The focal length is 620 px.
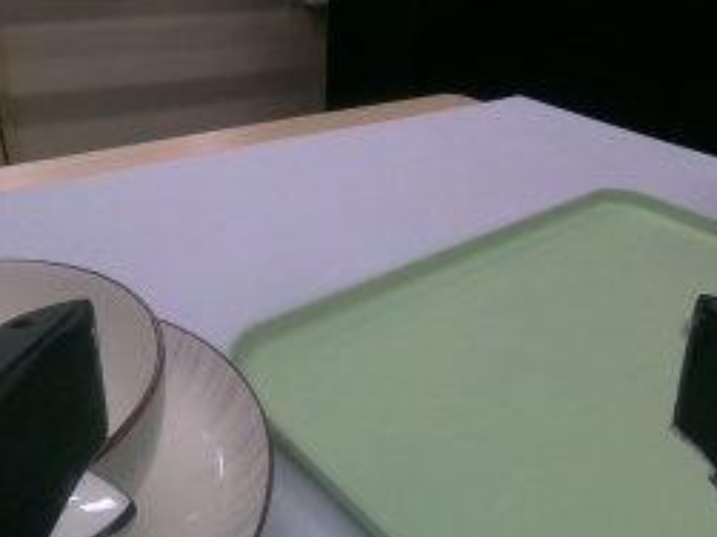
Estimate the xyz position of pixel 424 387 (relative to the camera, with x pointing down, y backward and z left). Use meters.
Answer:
(0.054, -0.280, -0.029)

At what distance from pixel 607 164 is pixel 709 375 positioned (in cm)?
54.4

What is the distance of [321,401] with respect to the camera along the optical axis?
264 millimetres

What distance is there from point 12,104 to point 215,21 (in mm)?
570

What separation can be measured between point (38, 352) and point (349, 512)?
0.532 ft

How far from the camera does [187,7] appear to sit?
1.58m

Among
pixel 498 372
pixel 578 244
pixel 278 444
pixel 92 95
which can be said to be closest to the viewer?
pixel 278 444

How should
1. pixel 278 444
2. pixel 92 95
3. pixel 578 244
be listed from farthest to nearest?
pixel 92 95
pixel 578 244
pixel 278 444

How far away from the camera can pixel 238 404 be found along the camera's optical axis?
221 mm

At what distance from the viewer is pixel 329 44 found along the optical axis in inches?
60.04

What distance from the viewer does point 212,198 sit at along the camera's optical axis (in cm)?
43.4

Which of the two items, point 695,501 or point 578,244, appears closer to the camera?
point 695,501

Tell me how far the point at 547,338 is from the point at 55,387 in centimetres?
28.3

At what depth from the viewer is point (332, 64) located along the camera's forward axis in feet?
5.10

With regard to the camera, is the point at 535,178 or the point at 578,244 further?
the point at 535,178

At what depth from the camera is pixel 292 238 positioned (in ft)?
1.29

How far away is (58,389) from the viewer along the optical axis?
80 millimetres

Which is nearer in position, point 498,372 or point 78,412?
point 78,412

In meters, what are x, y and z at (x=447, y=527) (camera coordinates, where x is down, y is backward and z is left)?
(0.091, -0.216, -0.031)

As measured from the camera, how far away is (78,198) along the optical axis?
0.41 metres

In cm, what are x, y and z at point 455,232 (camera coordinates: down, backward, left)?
(-2.4, -42.8, -6.6)

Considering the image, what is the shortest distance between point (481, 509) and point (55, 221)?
30.5cm

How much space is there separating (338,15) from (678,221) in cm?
120.2
